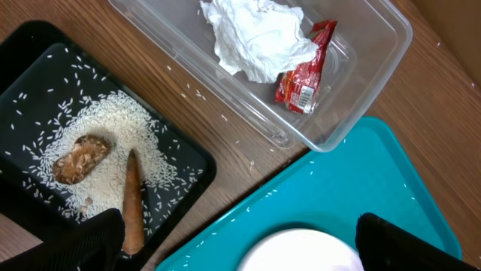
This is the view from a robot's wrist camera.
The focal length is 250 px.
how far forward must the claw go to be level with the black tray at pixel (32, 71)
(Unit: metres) 0.225
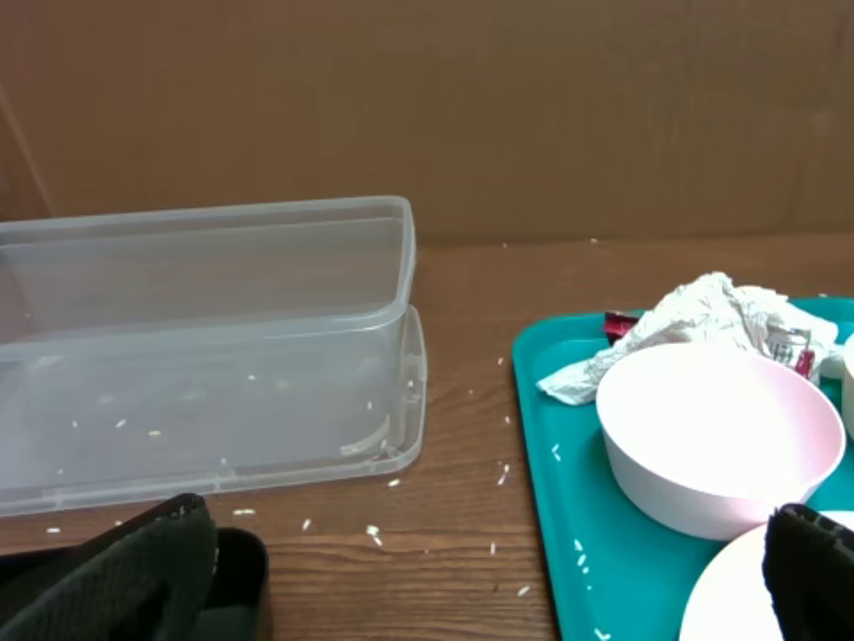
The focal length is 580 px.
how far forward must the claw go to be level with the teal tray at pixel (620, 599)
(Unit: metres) 0.107
